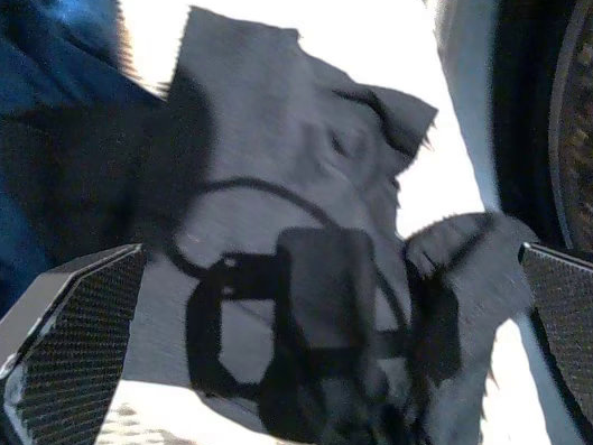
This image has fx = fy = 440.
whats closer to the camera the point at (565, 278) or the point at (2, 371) The point at (2, 371) sits closer.
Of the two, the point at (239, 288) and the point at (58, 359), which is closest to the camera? The point at (58, 359), I think.
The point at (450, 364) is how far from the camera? The depth is 20.9cm.
